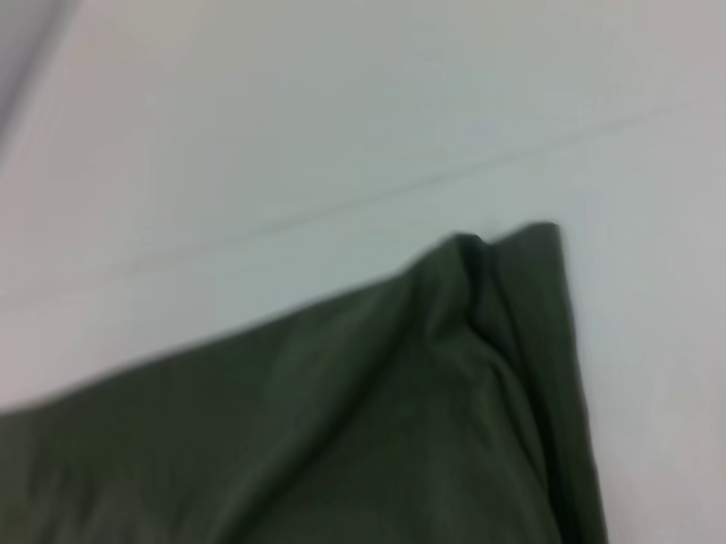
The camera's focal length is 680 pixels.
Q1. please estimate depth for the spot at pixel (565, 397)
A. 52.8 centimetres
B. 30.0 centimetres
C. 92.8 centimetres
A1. B

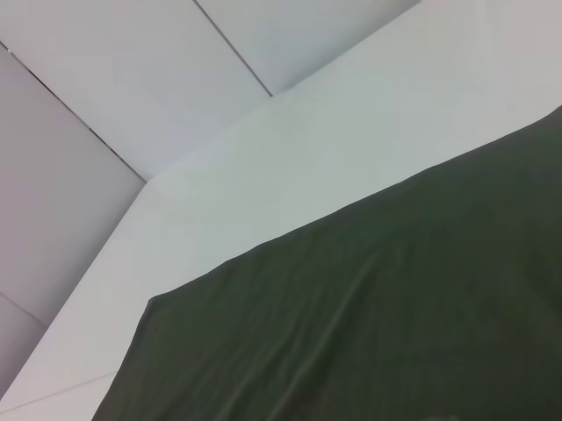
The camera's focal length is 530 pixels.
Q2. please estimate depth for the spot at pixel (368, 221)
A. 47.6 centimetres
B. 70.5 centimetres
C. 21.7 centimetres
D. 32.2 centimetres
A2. A

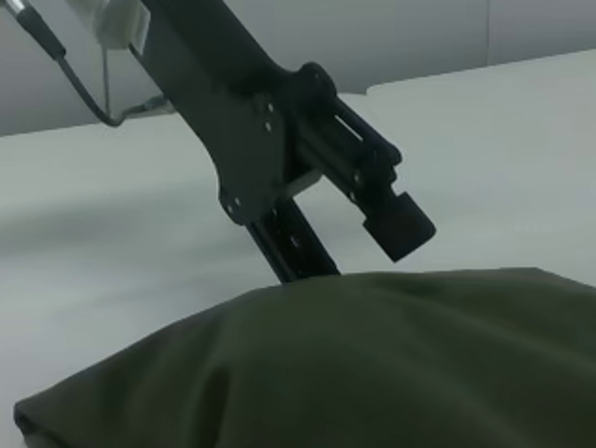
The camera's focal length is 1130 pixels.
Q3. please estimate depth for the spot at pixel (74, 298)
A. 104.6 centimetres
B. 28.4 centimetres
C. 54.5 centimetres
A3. C

